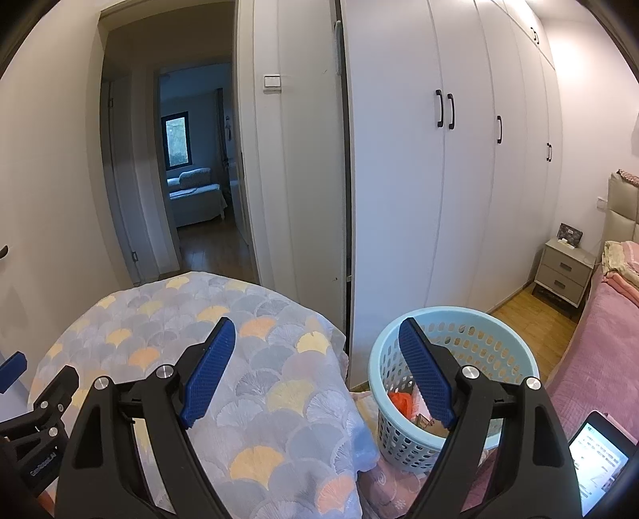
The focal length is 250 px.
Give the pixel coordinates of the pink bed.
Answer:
[599, 339]

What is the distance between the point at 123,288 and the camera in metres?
1.023

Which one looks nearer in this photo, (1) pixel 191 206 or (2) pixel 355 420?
(2) pixel 355 420

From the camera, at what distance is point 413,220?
0.707 m

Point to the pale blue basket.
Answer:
(499, 319)

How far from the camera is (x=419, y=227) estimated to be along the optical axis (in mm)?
733

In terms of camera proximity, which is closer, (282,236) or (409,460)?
(409,460)

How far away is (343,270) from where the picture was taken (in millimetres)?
723

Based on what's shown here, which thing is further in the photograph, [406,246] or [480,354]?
[406,246]

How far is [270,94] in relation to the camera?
90.3 centimetres

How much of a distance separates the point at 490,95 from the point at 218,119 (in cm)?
503.6

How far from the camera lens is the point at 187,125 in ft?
13.248

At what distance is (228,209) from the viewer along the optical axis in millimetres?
3812

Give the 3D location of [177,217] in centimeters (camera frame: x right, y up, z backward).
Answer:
(-219.7, 64.8, -334.4)

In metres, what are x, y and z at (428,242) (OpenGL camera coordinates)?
(0.370, 0.057, -0.779)

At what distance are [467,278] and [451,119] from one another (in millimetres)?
723

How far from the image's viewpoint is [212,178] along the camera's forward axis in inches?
170.52

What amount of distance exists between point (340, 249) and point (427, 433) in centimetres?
55.3

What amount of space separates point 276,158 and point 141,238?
1.814 m
